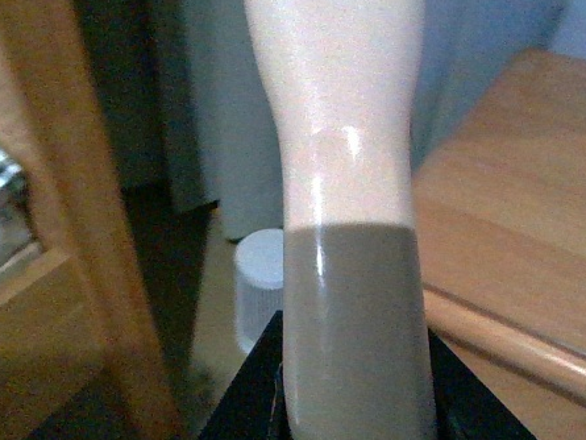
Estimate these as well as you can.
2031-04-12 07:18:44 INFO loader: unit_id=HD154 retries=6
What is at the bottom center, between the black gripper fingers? It is the grey end of a smooth, glossy, long object that looks like a handle.
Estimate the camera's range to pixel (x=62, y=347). About 46.5cm from the camera.
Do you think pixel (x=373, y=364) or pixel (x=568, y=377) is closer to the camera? Pixel (x=373, y=364), it seems.
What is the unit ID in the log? The unit ID is HD154.
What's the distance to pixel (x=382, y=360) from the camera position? That's 7.6cm.
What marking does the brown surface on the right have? A wood-grain look.
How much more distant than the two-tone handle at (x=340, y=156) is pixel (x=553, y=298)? Pixel (x=553, y=298) is 22.9cm farther back.
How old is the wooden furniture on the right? Can't tell from the photo.
